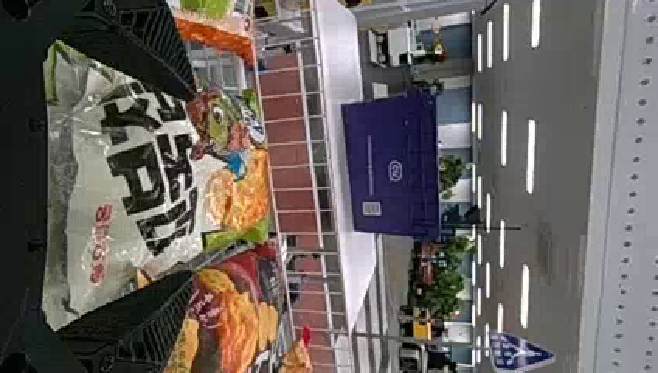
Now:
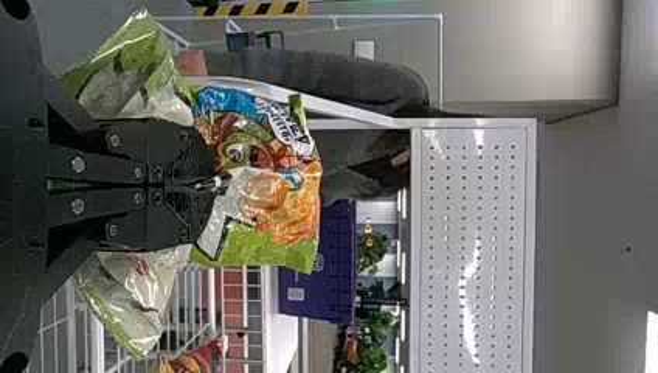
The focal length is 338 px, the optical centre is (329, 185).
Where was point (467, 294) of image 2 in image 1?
out of view
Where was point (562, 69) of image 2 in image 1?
out of view
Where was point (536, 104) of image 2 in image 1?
out of view
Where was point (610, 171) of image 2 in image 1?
out of view
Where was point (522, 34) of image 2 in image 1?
out of view
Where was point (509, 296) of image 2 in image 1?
out of view
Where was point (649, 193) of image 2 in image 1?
out of view
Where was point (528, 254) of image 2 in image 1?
out of view
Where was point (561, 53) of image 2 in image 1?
out of view
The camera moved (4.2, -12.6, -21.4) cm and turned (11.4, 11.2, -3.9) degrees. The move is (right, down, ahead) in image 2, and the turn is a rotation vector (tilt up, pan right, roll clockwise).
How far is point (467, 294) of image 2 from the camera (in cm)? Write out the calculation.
Same point in image 1: out of view, so can't triangulate
Estimated depth ≈ 54.6 cm
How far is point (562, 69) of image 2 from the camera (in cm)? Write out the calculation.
Same point in image 1: out of view, so can't triangulate
Estimated depth ≈ 205.1 cm
